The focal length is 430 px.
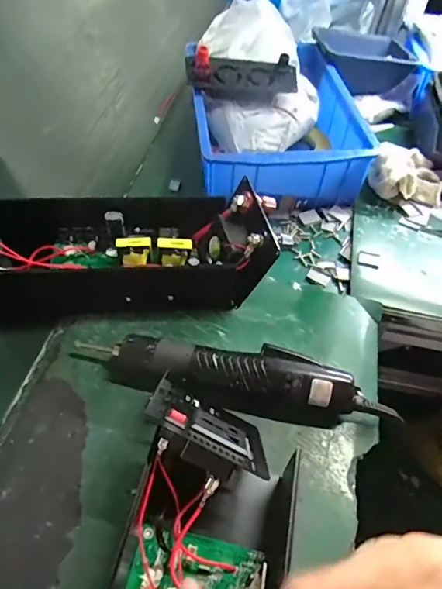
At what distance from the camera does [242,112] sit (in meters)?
0.534

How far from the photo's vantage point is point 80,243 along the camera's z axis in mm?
458

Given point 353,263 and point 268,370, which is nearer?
point 268,370

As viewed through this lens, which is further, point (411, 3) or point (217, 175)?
point (411, 3)

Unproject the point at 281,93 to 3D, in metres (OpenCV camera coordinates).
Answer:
(0.075, -0.246, 0.531)

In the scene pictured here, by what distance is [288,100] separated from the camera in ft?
1.747

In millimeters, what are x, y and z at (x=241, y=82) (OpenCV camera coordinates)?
(25, -254, 520)

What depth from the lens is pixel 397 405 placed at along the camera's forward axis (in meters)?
1.082

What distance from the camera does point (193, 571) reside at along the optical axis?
28.5 centimetres

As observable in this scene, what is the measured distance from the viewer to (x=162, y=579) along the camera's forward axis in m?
0.283

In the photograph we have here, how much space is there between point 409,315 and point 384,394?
2.365ft

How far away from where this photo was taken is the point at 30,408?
359 millimetres

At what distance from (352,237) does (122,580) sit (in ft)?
1.312

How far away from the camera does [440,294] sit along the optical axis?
1.544ft

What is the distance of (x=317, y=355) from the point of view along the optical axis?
0.409m

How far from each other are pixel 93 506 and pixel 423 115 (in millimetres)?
594

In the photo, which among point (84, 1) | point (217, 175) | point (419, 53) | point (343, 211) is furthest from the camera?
point (84, 1)

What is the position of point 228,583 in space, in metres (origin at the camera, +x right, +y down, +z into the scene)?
(0.005, 0.188, 0.283)

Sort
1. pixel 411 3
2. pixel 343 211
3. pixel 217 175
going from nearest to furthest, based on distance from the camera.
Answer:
pixel 217 175 < pixel 343 211 < pixel 411 3

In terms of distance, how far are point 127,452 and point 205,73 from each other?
1.399 feet

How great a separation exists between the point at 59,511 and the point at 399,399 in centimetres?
95.1

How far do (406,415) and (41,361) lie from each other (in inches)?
37.79

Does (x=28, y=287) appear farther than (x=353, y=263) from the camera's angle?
No
